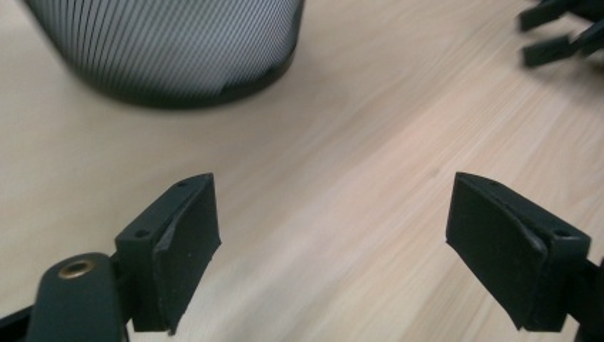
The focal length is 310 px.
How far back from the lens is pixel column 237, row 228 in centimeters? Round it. 18 cm
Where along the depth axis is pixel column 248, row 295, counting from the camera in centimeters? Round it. 16 cm
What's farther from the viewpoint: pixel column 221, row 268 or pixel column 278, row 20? Pixel column 278, row 20
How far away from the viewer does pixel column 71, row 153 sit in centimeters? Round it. 19 cm
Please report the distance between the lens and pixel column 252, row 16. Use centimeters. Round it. 20 cm
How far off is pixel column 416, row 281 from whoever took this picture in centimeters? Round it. 17 cm
